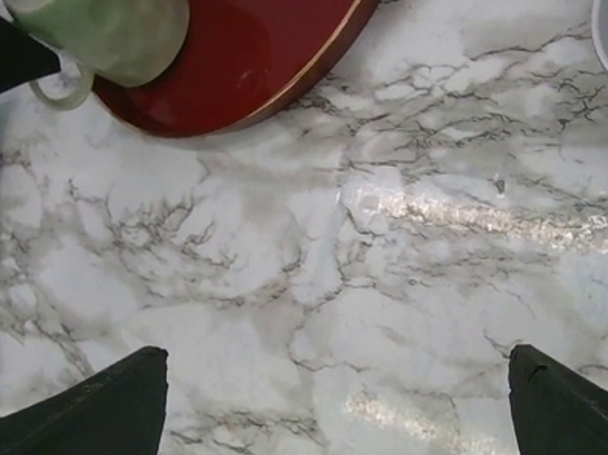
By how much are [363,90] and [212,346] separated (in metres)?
0.194

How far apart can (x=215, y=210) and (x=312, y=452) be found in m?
0.174

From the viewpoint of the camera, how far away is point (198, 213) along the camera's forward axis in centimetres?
43.4

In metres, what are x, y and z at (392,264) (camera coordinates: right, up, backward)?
(0.050, -0.021, -0.339)

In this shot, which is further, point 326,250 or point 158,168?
point 158,168

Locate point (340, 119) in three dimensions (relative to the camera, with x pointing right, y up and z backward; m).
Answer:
(0.022, 0.065, -0.373)

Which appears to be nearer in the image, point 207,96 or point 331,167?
point 331,167

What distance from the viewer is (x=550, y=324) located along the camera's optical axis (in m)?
0.284

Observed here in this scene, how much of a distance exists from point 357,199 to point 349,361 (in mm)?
95

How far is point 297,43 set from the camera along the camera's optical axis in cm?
39.3

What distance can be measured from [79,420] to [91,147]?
444 mm

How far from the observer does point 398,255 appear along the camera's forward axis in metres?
0.337

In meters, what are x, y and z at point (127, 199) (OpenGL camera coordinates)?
(-0.134, 0.020, -0.481)

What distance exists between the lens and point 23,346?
541mm

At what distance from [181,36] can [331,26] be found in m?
0.126

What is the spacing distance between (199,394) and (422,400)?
167 millimetres

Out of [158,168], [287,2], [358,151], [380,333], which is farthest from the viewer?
[158,168]

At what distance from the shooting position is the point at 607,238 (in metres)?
0.274

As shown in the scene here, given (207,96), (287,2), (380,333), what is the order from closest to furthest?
(380,333), (287,2), (207,96)

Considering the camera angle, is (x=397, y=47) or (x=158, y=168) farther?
(x=158, y=168)

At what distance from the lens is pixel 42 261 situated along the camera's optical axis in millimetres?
538

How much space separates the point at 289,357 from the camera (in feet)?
1.224

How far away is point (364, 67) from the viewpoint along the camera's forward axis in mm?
367
